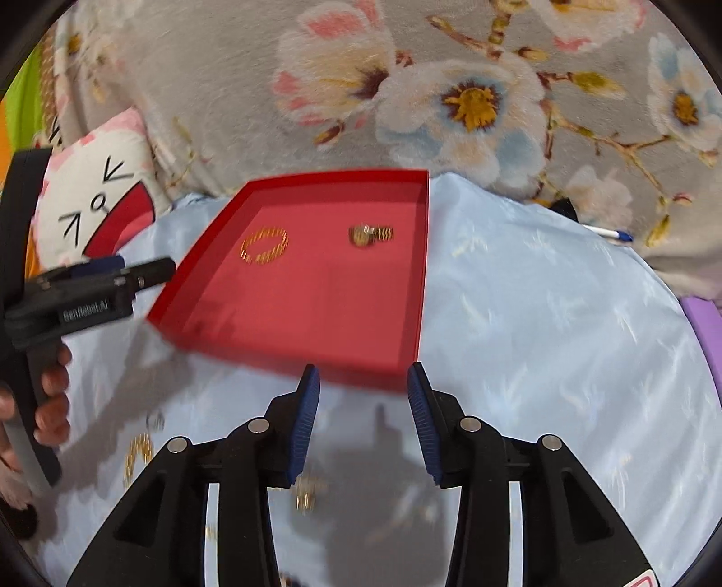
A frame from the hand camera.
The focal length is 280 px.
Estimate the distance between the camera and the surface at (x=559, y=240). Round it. 26 centimeters, roughly.
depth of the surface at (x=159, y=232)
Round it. That's 38 centimeters.
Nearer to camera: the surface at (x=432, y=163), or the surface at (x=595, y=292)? Going with the surface at (x=595, y=292).
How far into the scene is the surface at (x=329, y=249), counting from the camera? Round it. Roughly 30 centimeters.
